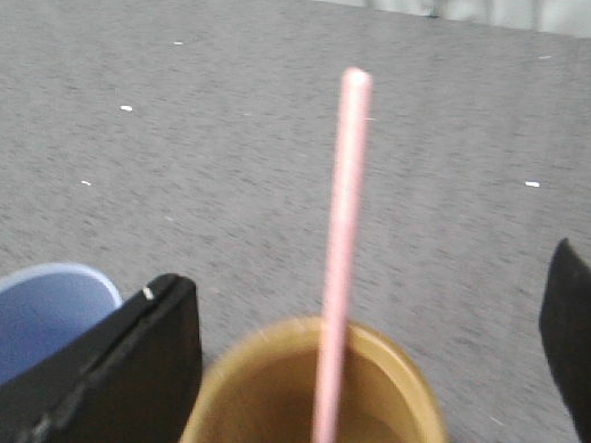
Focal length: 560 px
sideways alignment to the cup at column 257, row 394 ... left: 3.9 cm
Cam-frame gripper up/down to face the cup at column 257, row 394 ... down
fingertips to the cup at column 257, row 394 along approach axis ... 6.4 cm
